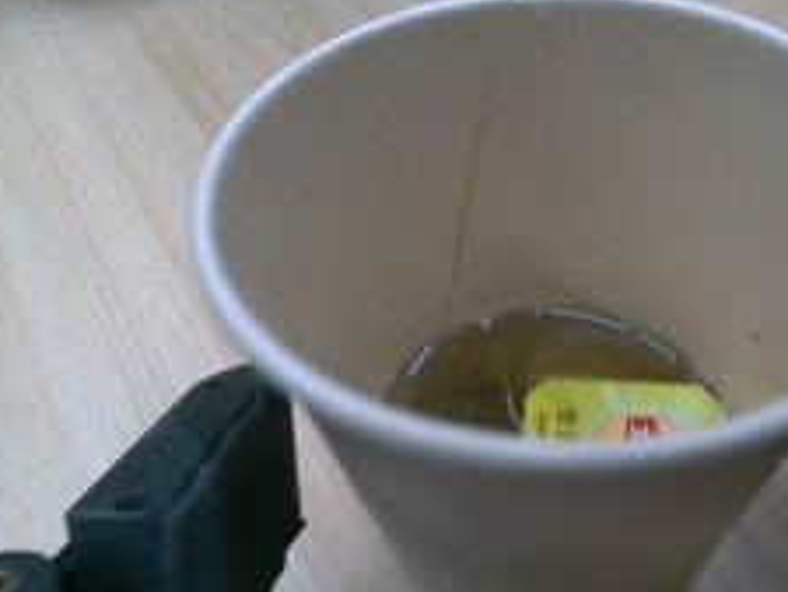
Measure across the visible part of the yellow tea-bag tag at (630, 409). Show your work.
Actual span ≈ 2.8 cm
Edges: (527, 409), (719, 409)
Apparent span = 719 - 527 = 192 px
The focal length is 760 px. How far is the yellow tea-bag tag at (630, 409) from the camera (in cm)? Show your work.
Depth = focal length × actual span / apparent span = 760 × 2.8 / 192 = 11.1 cm
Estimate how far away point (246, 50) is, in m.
0.254
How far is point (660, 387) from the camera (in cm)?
11.4
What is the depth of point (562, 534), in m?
0.065
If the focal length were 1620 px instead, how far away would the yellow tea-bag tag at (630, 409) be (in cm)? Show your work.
Depth = focal length × actual span / apparent span = 1620 × 2.8 / 192 = 23.6 cm
